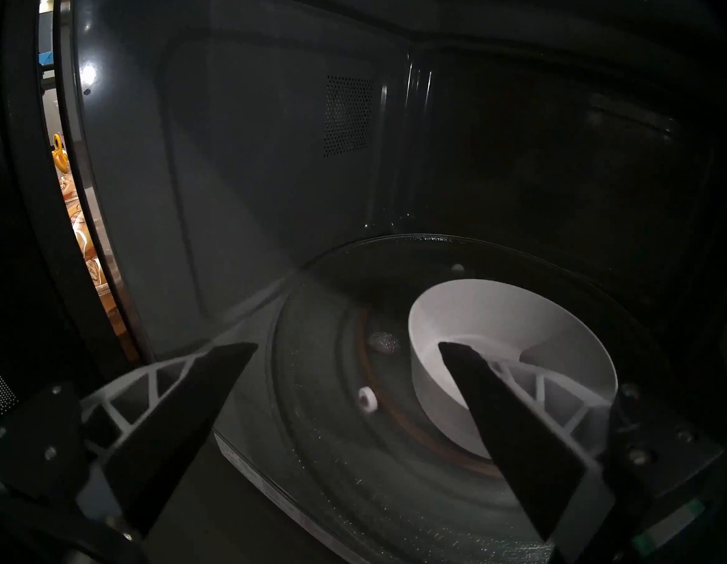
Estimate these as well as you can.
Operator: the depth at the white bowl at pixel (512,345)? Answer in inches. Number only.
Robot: 8.6
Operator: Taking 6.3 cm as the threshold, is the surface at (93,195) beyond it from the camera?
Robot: yes
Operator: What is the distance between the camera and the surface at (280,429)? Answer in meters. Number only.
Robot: 0.165
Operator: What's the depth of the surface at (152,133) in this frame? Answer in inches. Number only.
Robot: 5.1
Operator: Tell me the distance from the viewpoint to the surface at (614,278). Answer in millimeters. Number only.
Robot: 314
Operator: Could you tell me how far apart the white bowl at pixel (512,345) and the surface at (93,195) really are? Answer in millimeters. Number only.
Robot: 267
